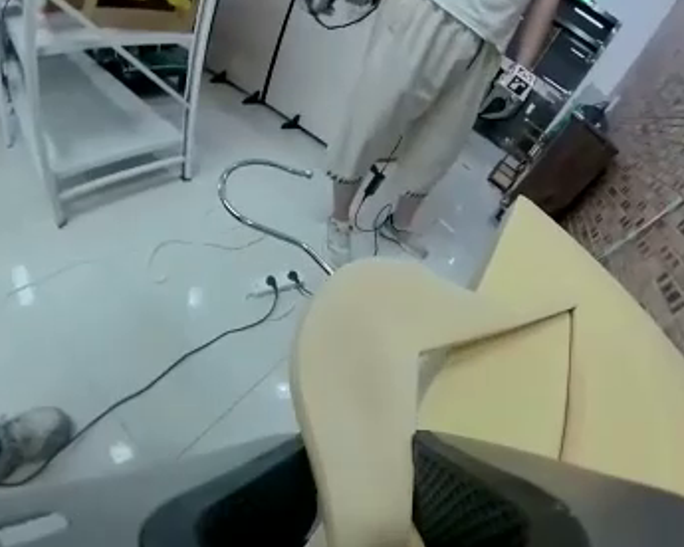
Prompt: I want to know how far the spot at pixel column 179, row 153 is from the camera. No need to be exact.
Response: 127 centimetres

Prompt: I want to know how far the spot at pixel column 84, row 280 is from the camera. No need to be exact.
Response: 83 centimetres

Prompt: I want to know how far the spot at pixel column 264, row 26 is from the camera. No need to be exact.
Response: 187 centimetres

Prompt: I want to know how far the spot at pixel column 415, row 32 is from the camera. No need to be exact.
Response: 66 centimetres

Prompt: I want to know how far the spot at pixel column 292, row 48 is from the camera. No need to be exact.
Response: 184 centimetres

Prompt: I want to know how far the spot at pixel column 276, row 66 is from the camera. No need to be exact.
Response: 198 centimetres

